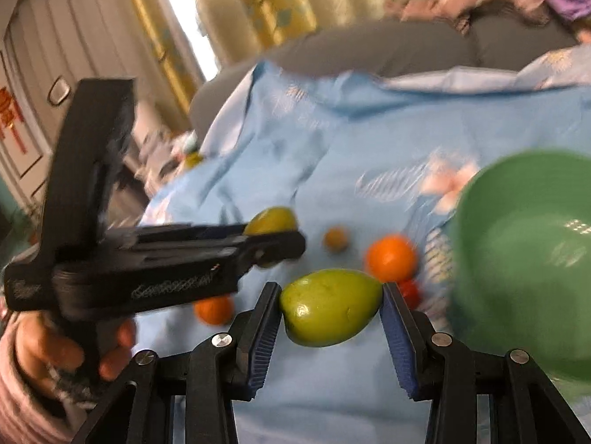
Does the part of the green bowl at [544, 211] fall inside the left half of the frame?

no

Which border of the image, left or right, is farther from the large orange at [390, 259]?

left

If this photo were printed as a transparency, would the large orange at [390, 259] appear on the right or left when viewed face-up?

right

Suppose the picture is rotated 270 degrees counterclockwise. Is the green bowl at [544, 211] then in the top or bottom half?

bottom

